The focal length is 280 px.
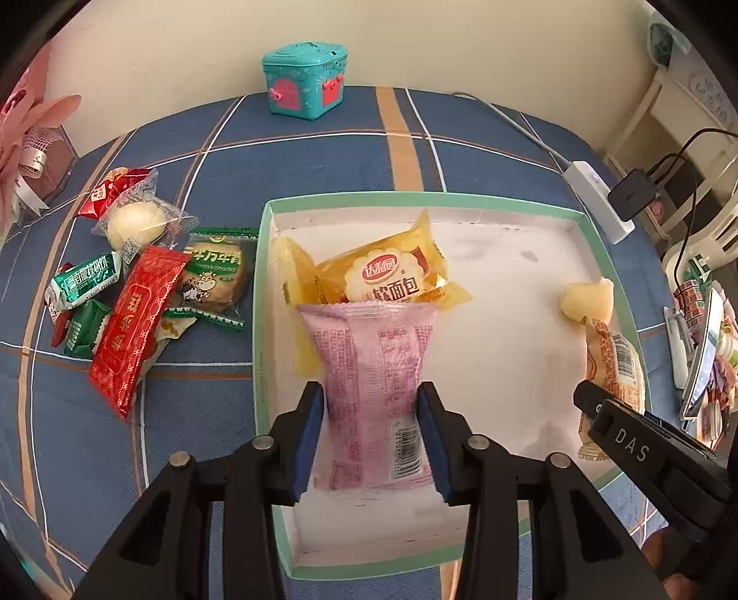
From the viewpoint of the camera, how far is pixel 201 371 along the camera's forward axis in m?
0.155

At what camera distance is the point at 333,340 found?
0.344ft

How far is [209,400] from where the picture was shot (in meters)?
0.150

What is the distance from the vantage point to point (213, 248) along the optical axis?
0.163 metres

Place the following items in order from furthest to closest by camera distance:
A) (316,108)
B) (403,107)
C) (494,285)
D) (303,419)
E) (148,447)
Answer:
(403,107) → (316,108) → (494,285) → (148,447) → (303,419)

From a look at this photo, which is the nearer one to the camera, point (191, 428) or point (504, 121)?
point (191, 428)

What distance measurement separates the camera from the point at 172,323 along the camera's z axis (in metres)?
0.152

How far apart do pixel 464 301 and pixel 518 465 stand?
12.6 cm

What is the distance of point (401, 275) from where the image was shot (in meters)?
0.136

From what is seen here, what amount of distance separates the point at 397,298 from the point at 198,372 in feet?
0.431

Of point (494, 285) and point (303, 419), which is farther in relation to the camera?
point (494, 285)

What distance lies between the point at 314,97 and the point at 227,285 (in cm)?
22.7

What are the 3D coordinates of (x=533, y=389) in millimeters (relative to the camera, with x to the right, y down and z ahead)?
(113, 50, 166)

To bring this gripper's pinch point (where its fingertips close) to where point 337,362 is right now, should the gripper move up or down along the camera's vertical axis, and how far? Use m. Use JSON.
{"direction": "up", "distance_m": 0.018}

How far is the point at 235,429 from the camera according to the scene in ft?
0.476

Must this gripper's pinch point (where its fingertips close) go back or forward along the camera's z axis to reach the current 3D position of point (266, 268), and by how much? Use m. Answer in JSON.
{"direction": "forward", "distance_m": 0.028}

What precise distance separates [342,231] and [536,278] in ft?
0.514

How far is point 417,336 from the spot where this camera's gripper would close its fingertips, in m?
0.039

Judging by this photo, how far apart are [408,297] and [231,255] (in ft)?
0.378

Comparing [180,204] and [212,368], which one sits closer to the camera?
[212,368]

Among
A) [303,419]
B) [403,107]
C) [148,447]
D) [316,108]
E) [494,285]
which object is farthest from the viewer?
[403,107]

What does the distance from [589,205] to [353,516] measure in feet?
1.295

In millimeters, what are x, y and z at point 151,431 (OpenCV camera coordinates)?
(-143, 76, 136)

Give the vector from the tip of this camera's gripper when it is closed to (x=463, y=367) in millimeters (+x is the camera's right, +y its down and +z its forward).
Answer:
(60, -3, 38)

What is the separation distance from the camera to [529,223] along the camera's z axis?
21.5 centimetres

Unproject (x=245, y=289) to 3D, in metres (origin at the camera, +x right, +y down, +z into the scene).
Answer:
(-0.078, -0.018, 0.169)

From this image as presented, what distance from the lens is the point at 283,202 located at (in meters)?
0.171
